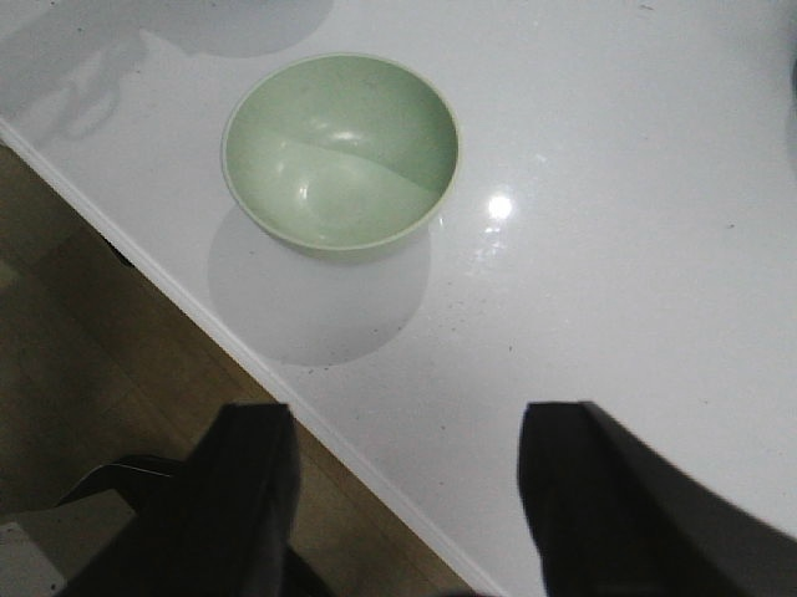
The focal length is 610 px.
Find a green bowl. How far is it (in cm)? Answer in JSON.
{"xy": [339, 152], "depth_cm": 40.3}
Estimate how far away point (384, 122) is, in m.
0.388
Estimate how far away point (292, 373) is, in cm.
34.3
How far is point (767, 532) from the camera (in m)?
0.072
